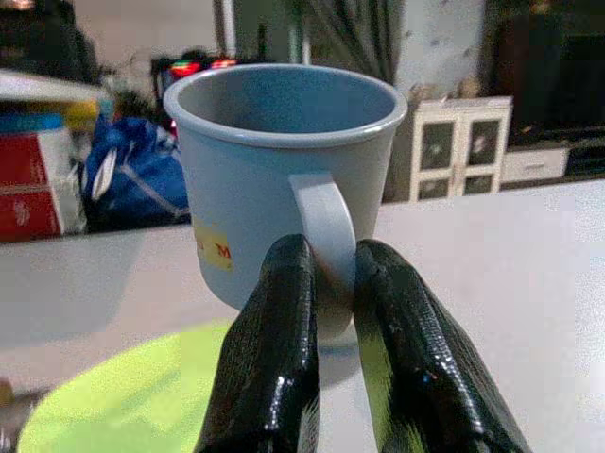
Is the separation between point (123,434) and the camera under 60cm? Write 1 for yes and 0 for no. 1
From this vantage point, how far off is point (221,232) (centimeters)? 13.3cm
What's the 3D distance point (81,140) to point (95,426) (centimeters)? 87.6cm
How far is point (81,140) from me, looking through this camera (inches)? 38.3in
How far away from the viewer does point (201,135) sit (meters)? 0.115m
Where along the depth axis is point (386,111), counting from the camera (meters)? 0.144m
